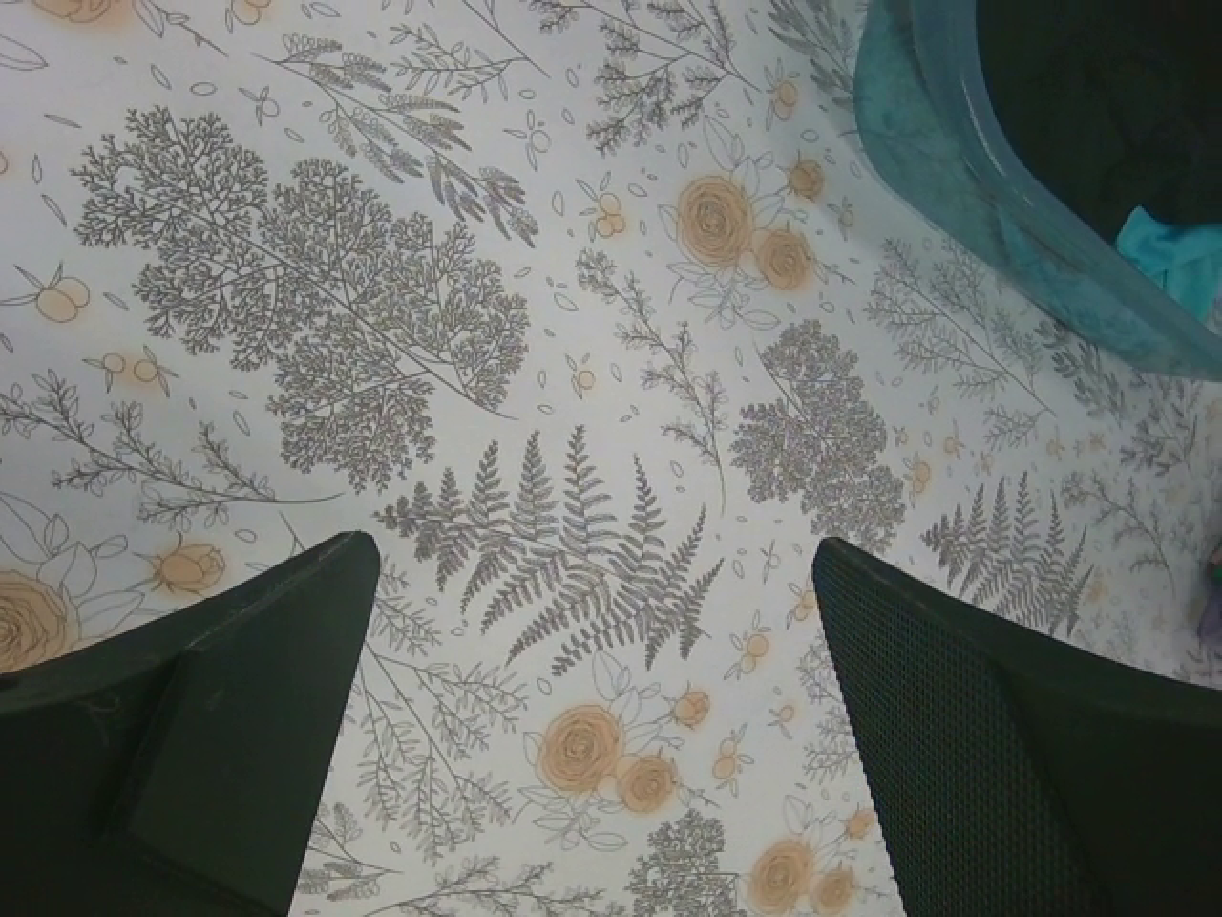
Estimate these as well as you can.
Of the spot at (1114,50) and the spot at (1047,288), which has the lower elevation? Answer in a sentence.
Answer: The one that's lower is the spot at (1047,288).
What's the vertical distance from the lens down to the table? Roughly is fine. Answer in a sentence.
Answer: The camera is 28 centimetres above the table.
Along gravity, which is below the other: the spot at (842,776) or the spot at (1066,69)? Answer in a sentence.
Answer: The one that's lower is the spot at (842,776).
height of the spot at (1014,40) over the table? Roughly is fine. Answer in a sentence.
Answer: Measured up from the table, the spot at (1014,40) is at 3 centimetres.
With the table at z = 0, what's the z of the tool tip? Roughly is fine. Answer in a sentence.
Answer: The fingertips are 15 centimetres off the table.
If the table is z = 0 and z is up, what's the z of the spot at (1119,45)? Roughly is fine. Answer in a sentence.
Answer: Measured up from the table, the spot at (1119,45) is at 4 centimetres.
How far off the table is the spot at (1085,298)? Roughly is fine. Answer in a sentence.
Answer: The spot at (1085,298) is 3 centimetres above the table.
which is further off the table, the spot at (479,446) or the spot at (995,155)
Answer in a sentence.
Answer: Of the spot at (479,446) and the spot at (995,155), the spot at (995,155) is higher.
